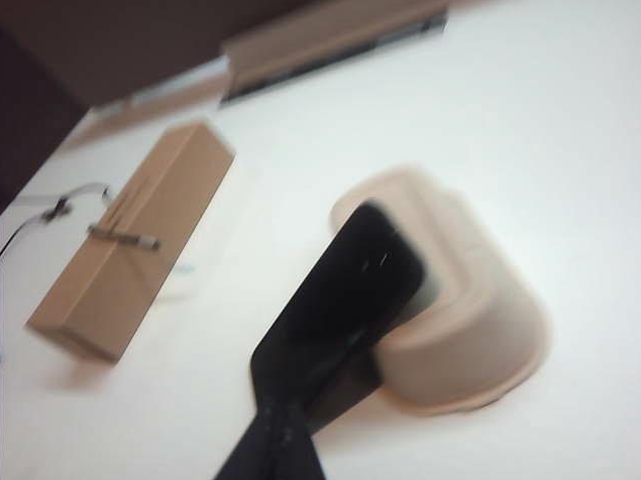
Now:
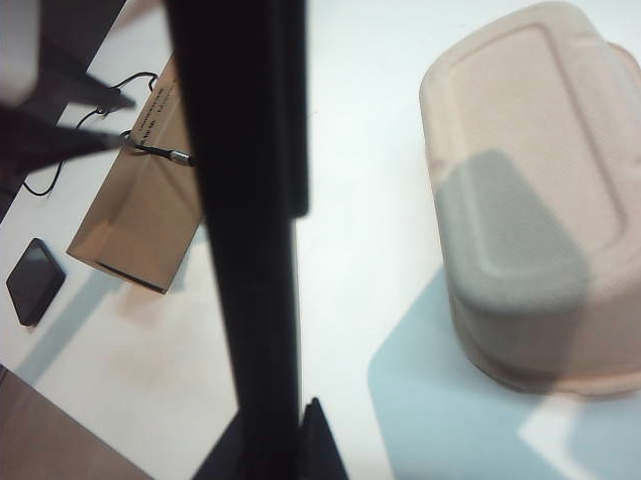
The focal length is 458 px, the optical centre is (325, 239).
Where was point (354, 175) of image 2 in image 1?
[292, 257]
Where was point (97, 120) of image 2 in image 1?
[39, 224]
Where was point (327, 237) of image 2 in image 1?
[271, 302]
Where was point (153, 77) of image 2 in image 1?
[107, 185]
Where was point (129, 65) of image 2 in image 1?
[77, 178]
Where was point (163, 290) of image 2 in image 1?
[114, 360]
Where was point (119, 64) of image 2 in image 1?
[66, 177]
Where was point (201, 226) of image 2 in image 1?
[154, 305]
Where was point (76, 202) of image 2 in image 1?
[11, 296]
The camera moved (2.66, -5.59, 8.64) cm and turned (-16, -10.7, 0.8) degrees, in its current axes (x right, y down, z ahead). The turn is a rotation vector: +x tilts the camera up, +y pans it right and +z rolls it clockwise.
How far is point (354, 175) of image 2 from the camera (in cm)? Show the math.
In image 1: (292, 257)
Lens distortion: small
Without the rotation = (292, 257) rotated by (16, 10.7, -0.8) degrees = (378, 126)
Parallax in y = 126 - 175 = -49 px
Pixels from centre = 126 - 239 = -113 px
Depth = (focal length * move down - pixels from centre * move ahead) / parallax = (458 * (-5.59) - (-113) * 8.64) / (-49) = (-2560.22 - (-976.32)) / (-49) = -1583.9 / (-49) = 32.3 cm
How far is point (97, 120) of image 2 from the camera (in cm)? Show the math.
In image 1: (39, 224)
Lens distortion: small
Without the rotation = (39, 224) rotated by (16, 10.7, -0.8) degrees = (136, 102)
Parallax in x = 136 - 97 = 39 px
Pixels from centre = 136 - 325 = -189 px
Depth = (focal length * move right - pixels from centre * move ahead) / parallax = (458 * 2.66 - (-189) * 8.64) / 39 = (1218.28 - (-1632.96)) / 39 = 2851.24 / 39 = 73.1 cm
